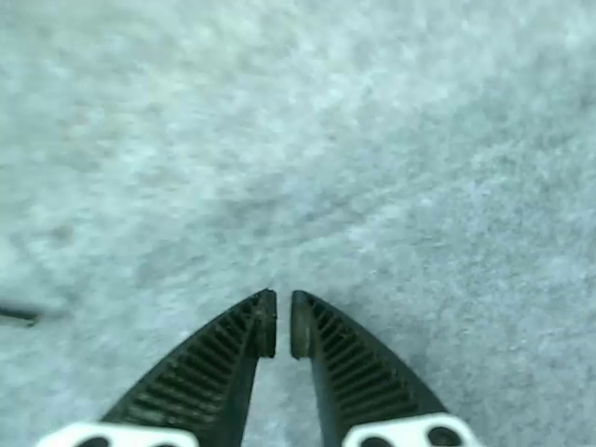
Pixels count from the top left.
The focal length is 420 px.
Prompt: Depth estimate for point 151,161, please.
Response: Approximately 129 mm.

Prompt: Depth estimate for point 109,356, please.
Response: Approximately 152 mm.

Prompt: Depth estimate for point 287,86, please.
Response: Approximately 120 mm.

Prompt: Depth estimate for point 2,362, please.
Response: Approximately 156 mm.

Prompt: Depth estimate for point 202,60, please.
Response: Approximately 119 mm.

